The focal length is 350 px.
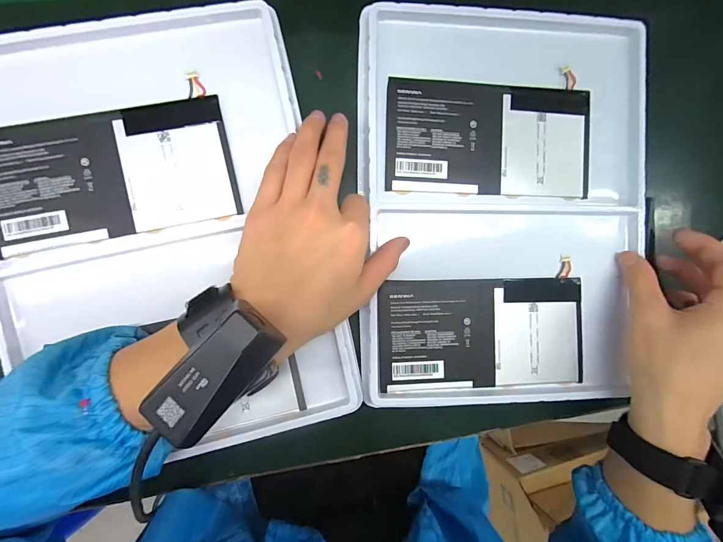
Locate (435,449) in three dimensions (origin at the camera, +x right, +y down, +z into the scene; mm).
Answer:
(81, 196, 384)

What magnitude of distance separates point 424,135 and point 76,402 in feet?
0.957

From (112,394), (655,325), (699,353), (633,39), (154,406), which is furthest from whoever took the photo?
(633,39)

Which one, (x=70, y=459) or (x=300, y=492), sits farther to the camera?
(x=300, y=492)

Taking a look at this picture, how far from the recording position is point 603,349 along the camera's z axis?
11.84 inches

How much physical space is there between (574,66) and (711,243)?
0.585 ft

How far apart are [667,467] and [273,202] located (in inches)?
13.04

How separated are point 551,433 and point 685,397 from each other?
487mm

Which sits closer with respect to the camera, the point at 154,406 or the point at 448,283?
the point at 154,406

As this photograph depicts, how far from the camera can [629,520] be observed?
0.854 feet

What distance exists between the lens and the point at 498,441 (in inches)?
32.16

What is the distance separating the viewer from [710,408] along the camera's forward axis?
23.8 cm

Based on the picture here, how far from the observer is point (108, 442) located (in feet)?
0.635

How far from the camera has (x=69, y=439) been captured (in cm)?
18.2

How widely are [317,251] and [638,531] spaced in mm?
308

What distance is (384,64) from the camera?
0.281 m

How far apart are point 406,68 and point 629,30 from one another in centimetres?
19.3

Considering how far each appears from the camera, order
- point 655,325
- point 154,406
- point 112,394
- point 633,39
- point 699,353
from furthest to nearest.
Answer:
point 633,39 → point 655,325 → point 699,353 → point 112,394 → point 154,406

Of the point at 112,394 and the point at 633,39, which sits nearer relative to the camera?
the point at 112,394

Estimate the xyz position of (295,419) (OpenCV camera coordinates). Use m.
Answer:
(-0.052, 0.118, 0.276)

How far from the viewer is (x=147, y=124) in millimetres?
260

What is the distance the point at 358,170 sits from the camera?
290 mm

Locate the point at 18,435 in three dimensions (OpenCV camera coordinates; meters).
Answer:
(-0.172, 0.082, 0.175)
